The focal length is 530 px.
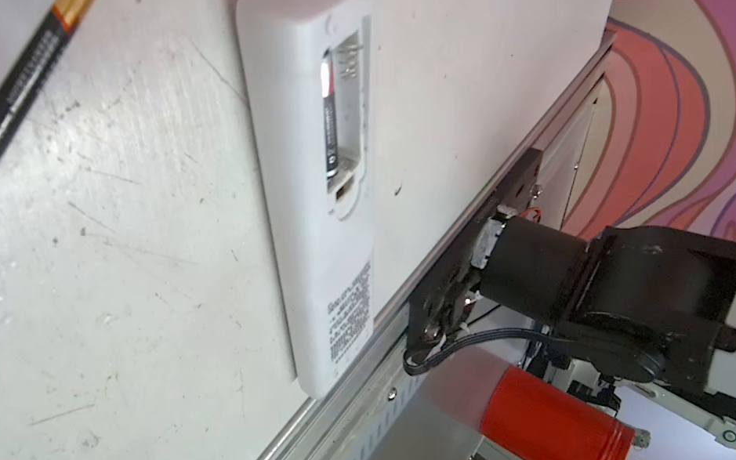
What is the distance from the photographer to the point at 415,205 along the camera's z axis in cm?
31.4

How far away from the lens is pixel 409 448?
49.8cm

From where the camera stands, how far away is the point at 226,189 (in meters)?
0.165

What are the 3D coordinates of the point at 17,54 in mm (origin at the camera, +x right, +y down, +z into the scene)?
(-60, -29, 79)

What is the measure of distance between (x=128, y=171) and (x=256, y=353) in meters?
0.111

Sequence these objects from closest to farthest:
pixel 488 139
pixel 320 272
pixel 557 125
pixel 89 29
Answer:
pixel 89 29, pixel 320 272, pixel 488 139, pixel 557 125

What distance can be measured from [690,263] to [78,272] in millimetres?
345

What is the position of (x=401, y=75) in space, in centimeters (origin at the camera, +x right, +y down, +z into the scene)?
(1.2, -6.4, 24.4)

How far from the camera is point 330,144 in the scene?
0.172m

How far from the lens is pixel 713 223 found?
688mm

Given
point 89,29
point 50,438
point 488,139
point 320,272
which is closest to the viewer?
point 89,29

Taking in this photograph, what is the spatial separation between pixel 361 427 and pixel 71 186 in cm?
28.7

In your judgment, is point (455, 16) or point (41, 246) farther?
point (455, 16)

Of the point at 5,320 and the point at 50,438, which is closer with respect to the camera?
the point at 5,320

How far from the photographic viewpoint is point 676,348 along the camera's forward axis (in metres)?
0.350

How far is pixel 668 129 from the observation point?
2.150 feet

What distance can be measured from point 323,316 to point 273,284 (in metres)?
0.024

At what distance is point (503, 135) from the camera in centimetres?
41.1

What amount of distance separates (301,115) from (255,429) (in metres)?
0.151

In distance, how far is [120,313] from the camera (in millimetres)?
141

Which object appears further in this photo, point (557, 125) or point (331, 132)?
point (557, 125)

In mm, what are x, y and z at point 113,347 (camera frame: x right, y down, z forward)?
(-75, 33, 143)

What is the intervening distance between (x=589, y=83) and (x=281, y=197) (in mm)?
496
